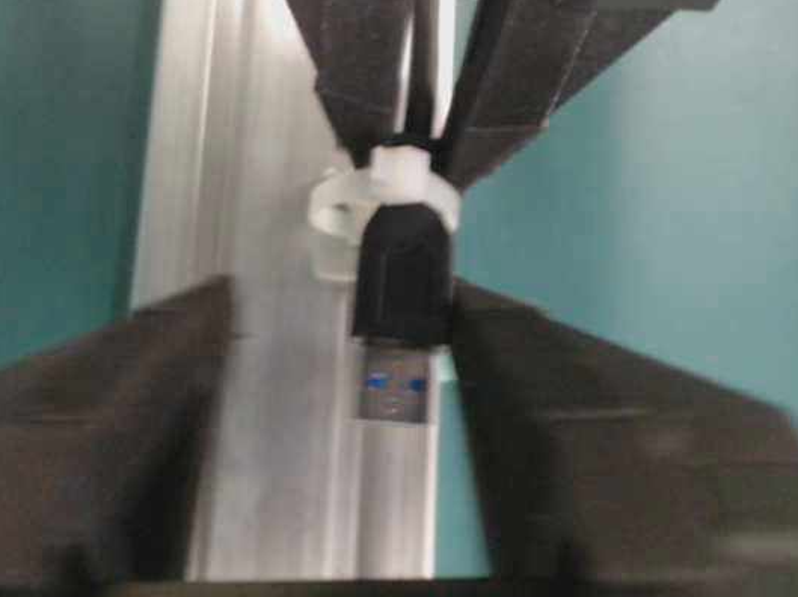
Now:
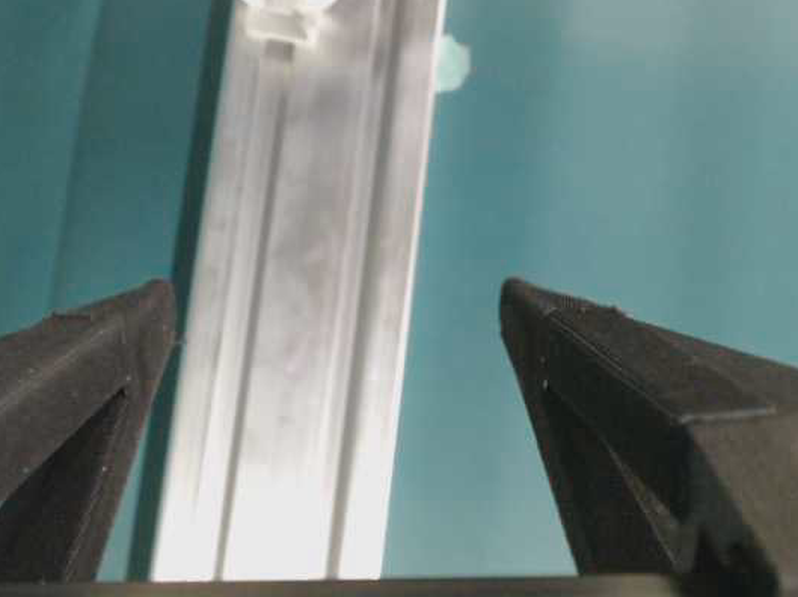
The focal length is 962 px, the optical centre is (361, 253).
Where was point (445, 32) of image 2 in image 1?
out of view
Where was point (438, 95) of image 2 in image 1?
out of view
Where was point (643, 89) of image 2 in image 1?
out of view
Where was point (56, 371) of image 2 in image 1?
on the gripper
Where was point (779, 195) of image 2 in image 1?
out of view
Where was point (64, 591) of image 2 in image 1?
on the gripper
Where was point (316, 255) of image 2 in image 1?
out of view
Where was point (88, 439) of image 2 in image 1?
on the gripper
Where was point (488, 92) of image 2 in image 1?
out of view
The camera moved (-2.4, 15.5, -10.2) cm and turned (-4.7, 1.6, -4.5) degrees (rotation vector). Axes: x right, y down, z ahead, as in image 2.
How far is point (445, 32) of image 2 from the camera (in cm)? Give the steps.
Match in image 1: out of view, so can't triangulate
Depth by eye ≈ 30.1 cm
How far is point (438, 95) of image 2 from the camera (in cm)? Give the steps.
Match in image 1: out of view, so can't triangulate
Depth by eye ≈ 29.9 cm
